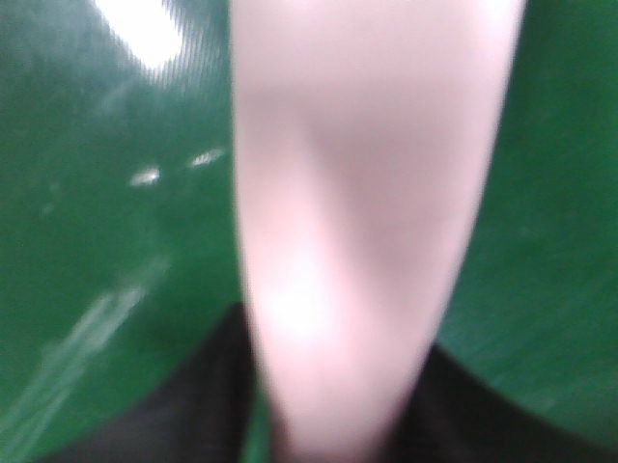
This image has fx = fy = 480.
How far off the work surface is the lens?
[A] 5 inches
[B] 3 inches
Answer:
[A] 5 inches
